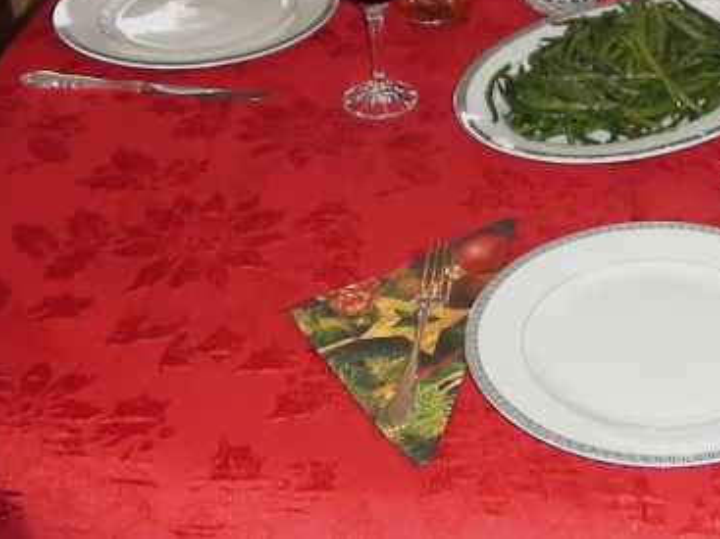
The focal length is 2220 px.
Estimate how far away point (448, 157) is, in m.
1.874
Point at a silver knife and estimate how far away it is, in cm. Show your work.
Pixel: (134, 87)
Opposite edges: (22, 77), (267, 97)
Size in the image = sqrt((267 - 22)^2 + (97 - 77)^2) = 246 px
Physical size: about 21.9 cm
Distance from the camera = focal length * physical size / size in the image = 2220 * 21.9 / 246 = 197.6 cm
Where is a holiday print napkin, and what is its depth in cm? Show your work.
Pixel: (389, 332)
Opposite edges: (356, 400), (503, 218)
Size in the image = sqrt((503 - 356)^2 + (400 - 218)^2) = 234 px
Physical size: about 17.5 cm
Distance from the camera = focal length * physical size / size in the image = 2220 * 17.5 / 234 = 166.0 cm
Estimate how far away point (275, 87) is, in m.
1.988
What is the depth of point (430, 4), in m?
2.097
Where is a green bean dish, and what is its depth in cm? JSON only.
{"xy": [618, 75], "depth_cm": 191.5}
